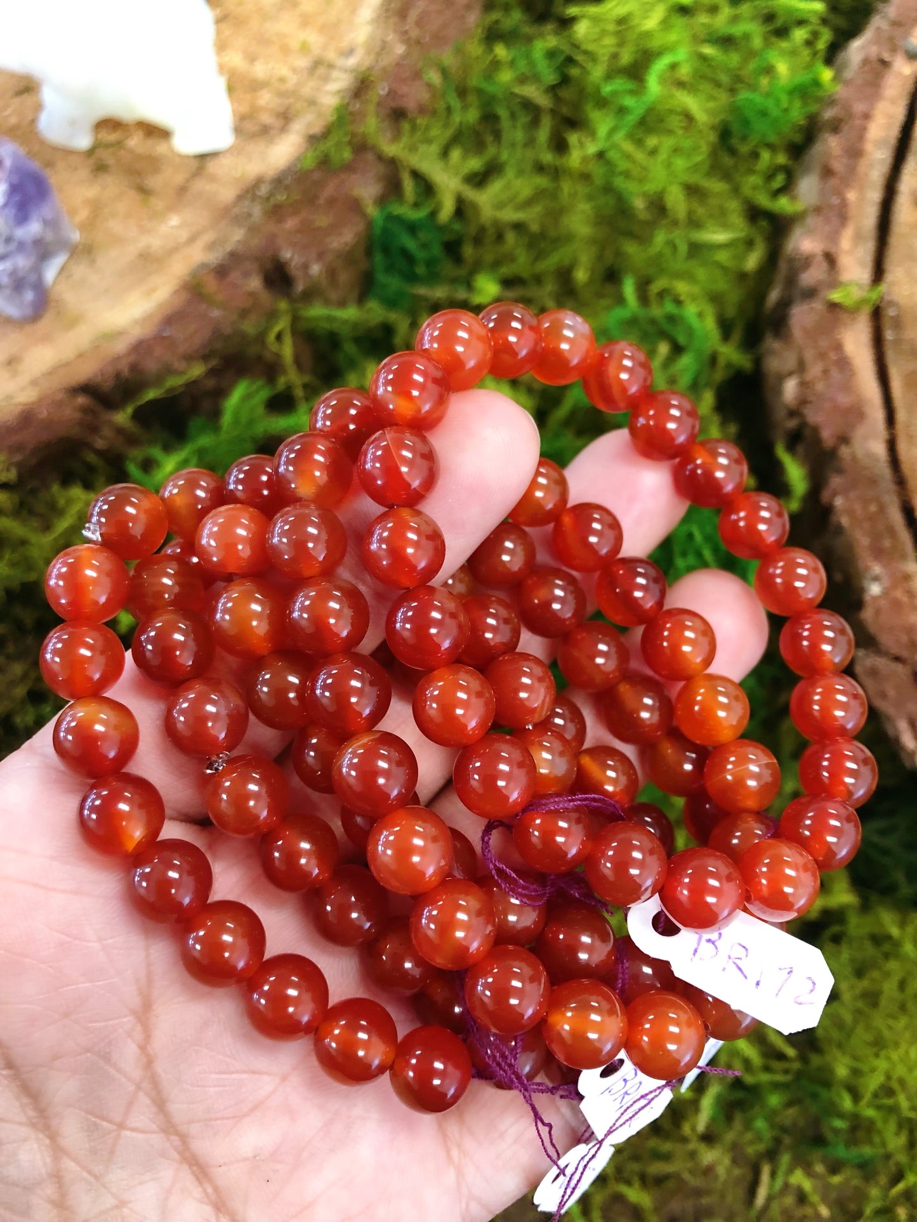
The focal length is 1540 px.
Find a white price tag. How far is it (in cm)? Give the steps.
Location: (742, 967)
Edges: (627, 920), (825, 998)
Apparent size = sqrt((825 - 627)^2 + (998 - 920)^2) = 213 px
Real size ≈ 2.2 cm
Depth = focal length * real size / apparent size = 1540 * 2.2 / 213 = 15.9 cm
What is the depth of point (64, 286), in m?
0.174
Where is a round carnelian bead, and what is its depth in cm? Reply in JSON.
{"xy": [452, 925], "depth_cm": 15.1}
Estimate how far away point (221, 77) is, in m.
0.178
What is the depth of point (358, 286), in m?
0.193
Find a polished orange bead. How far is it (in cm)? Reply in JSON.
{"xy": [584, 1024], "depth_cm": 15.1}
